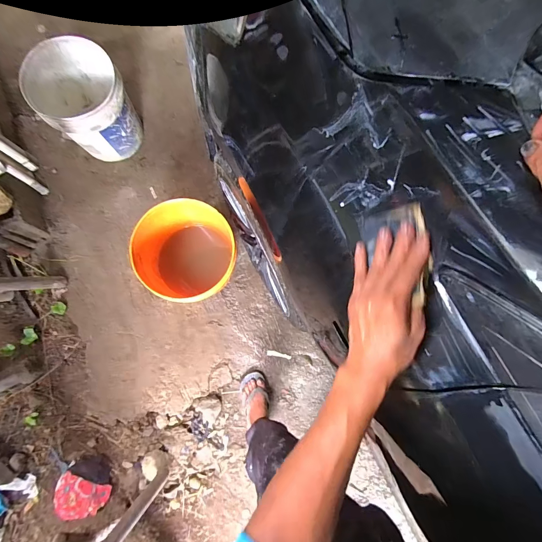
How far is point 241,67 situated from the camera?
0.512 m

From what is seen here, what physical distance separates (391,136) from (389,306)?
7.27 inches

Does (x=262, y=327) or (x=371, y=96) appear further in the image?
(x=262, y=327)

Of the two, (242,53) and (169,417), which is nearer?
(242,53)

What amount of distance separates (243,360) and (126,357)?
1.422 ft

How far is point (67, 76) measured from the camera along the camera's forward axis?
1147 millimetres

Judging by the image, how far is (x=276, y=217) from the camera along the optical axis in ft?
1.743

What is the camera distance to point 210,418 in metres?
1.219

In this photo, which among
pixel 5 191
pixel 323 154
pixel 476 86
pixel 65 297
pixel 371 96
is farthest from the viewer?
pixel 65 297

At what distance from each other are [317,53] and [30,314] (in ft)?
4.461

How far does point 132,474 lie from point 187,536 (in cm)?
30.5

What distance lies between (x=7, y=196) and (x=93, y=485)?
103.6 centimetres

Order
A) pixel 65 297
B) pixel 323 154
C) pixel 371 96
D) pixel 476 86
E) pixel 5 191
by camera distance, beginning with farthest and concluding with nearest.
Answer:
pixel 65 297
pixel 5 191
pixel 323 154
pixel 371 96
pixel 476 86

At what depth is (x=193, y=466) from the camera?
47.69 inches

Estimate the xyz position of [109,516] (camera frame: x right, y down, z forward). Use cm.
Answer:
(-56.8, 86.1, 110.6)

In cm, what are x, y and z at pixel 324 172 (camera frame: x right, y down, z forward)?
(7.0, -12.8, 41.3)

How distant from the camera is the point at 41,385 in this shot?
112.7 cm

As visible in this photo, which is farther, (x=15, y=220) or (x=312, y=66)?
(x=15, y=220)

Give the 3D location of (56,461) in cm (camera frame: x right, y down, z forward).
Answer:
(-77.4, 68.5, 113.6)

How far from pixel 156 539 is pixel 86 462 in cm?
39.0

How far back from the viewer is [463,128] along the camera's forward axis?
29.6 cm

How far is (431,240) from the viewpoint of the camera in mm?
327

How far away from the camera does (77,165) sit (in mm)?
1290
